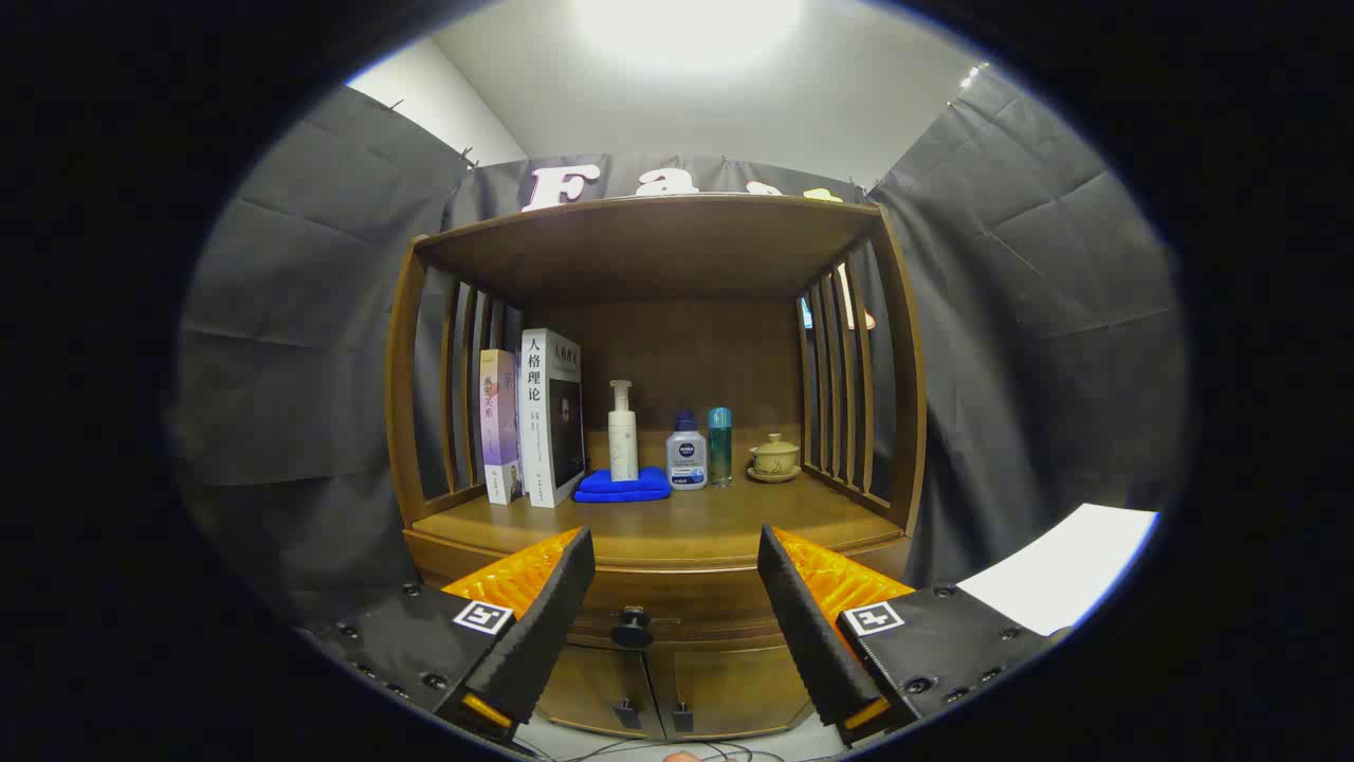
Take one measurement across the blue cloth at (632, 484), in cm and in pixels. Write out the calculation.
Actual size ≈ 12.6 cm
Opposite edges: (578, 488), (668, 482)
Apparent size = √((668 - 578)² + (488 - 482)²) = 90 px
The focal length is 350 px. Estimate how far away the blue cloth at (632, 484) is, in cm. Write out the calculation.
Distance = focal length × actual size / apparent size = 350 × 12.6 / 90 = 49.0 cm
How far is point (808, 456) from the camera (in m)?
0.586
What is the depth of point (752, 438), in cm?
62.2
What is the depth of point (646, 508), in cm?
42.8
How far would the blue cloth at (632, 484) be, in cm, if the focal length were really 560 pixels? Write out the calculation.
Distance = focal length × actual size / apparent size = 560 × 12.6 / 90 = 78.4 cm
